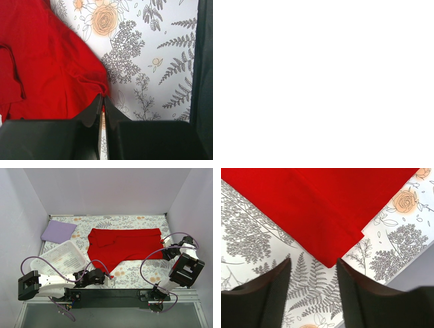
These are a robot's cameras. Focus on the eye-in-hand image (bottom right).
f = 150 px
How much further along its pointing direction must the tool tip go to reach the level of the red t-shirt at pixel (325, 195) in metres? Approx. 0.072 metres.
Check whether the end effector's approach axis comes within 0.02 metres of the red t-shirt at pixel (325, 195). no
